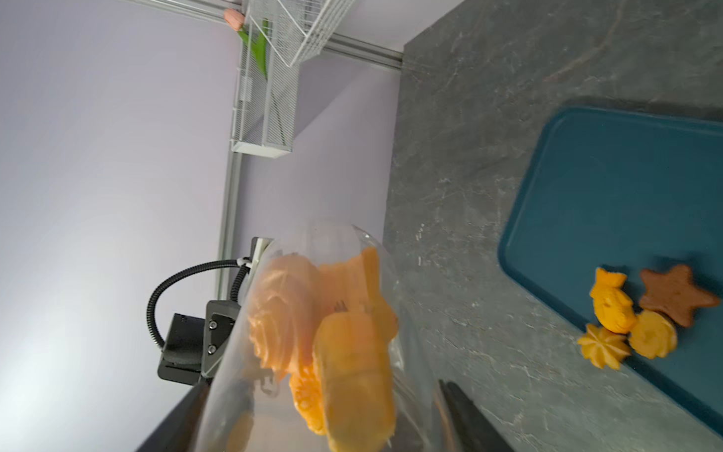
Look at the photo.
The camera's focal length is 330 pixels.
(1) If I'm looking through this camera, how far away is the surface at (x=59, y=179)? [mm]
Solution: 579 millimetres
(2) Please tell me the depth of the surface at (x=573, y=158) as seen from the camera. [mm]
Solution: 437 millimetres
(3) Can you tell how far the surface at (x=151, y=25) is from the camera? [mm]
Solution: 636 millimetres
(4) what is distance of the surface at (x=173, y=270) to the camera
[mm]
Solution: 679 millimetres
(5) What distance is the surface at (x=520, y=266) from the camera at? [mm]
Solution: 492 millimetres
